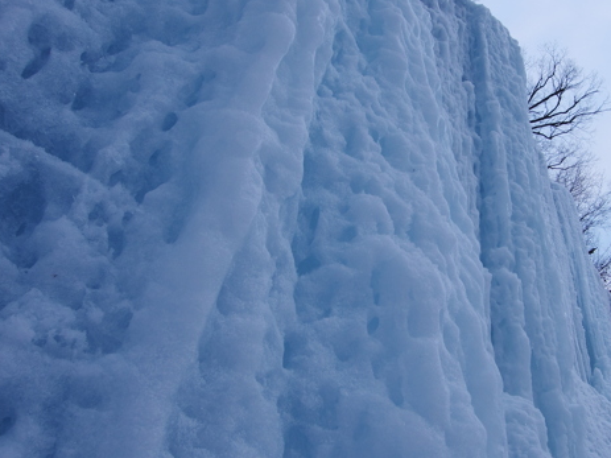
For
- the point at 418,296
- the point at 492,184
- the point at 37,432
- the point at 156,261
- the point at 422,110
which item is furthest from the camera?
the point at 492,184

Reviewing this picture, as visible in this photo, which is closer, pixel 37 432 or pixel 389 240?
pixel 37 432

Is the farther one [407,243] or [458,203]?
[458,203]

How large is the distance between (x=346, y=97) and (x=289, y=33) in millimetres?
418

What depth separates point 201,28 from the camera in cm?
211

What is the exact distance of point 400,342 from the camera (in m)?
1.77

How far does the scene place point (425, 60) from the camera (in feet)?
9.87

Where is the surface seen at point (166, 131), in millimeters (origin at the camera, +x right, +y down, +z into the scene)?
(-398, -300, 1863)

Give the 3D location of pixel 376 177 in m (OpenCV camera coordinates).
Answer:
(0.28, -0.19, 2.13)

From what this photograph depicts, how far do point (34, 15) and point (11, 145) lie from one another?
1.50 feet

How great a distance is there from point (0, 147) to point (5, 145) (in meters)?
0.01

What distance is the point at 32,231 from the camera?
1623 mm

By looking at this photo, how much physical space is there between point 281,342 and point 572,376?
2.05 metres

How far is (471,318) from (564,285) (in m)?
1.63

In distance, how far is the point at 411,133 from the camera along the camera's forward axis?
2397mm

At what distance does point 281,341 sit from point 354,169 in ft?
2.47

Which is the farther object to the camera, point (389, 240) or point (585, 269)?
point (585, 269)

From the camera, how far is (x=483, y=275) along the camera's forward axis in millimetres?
2566

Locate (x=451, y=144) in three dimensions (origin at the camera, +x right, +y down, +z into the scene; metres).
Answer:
(0.93, -0.52, 3.43)

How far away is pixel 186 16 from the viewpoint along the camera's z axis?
214 centimetres

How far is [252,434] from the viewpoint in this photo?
1452mm

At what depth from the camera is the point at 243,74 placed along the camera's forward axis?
195 cm

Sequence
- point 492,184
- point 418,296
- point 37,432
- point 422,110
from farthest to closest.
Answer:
point 492,184, point 422,110, point 418,296, point 37,432
